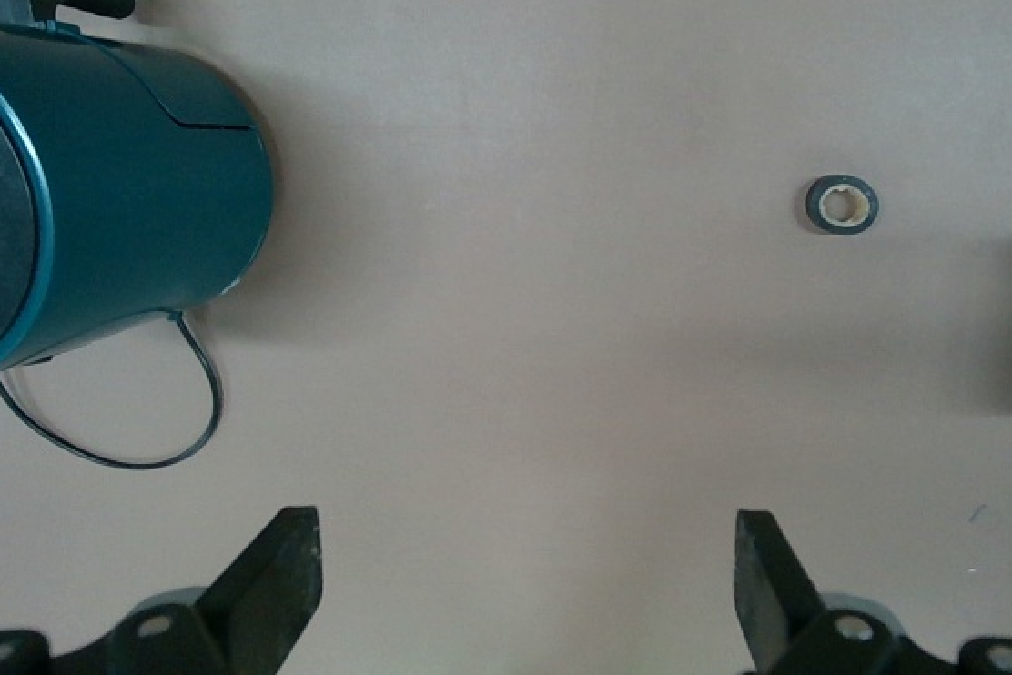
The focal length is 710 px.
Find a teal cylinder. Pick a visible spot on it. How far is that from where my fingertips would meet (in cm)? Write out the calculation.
Where the fingertips would meet: pixel (527, 556), depth: about 16.4 cm
Teal cylinder: pixel (126, 164), depth: about 43.2 cm
Ahead = object depth - fingertip depth = 43.2 - 16.4 = 26.8 cm
Right of the fingertips: about -26.5 cm
Down from the fingertips: about -14.0 cm
Total distance = sqrt(ahead^2 + right^2 + down^2) = sqrt(26.8^2 + (-26.5)^2 + (-14.0)^2) = 40.2 cm
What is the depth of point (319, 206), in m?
0.624
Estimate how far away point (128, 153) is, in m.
0.435
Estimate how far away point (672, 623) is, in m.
0.679
